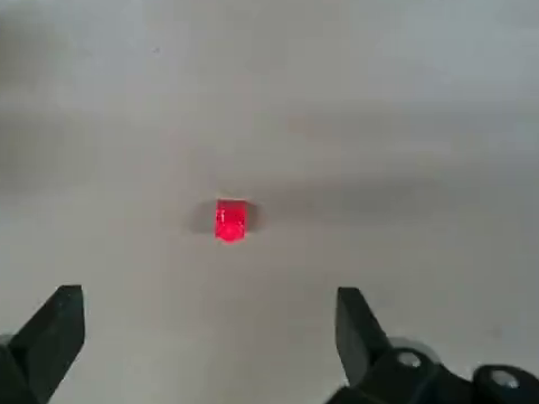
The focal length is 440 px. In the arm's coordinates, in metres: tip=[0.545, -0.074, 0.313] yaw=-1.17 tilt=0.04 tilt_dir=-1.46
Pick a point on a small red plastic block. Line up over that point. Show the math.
Small red plastic block: pixel (229, 224)
Going straight down, the gripper lands at: (222, 160)
Gap right in the picture ~ 0.007 m
Gap up in the picture ~ -0.057 m
Picture right, in the arm's axes = (cos(yaw), sin(yaw)) = (cos(-1.17), sin(-1.17)) = (0.390, -0.921)
Picture up, in the arm's axes = (-sin(yaw), cos(yaw)) = (0.921, 0.390)
Move = gap right * picture right + gap up * picture up = 0.007 * (0.390, -0.921) + (-0.057) * (0.921, 0.390) = (-0.050, -0.029) m
New position = tip + move = (0.545, -0.074) + (-0.050, -0.029) = (0.495, -0.103) m
Length of the move = sqrt((-0.050)**2 + (-0.029)**2) = 0.058 m
Lined up before moving (within 0.02 m)? 0.058 >= 0.02, so no
